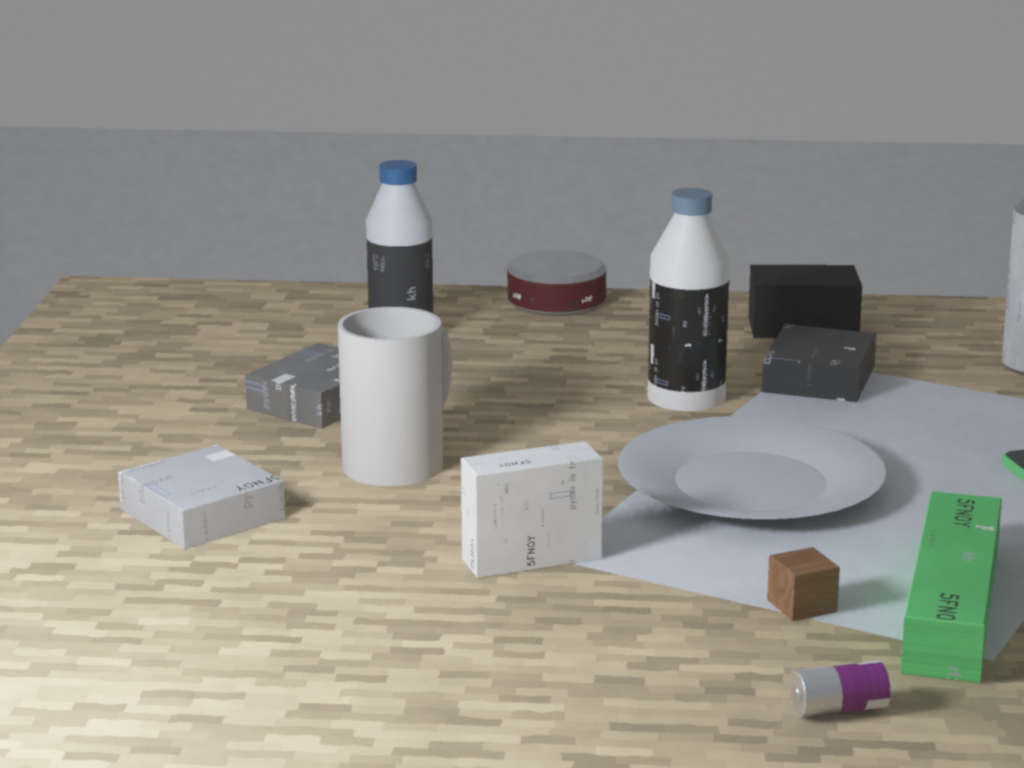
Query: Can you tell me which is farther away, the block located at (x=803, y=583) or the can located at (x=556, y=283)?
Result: The can.
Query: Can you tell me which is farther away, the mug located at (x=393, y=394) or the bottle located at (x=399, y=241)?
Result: The bottle.
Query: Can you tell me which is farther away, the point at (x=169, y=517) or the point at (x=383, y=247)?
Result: The point at (x=383, y=247).
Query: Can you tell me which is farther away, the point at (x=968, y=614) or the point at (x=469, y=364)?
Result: The point at (x=469, y=364).
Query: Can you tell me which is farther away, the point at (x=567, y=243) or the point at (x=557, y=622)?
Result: The point at (x=567, y=243).
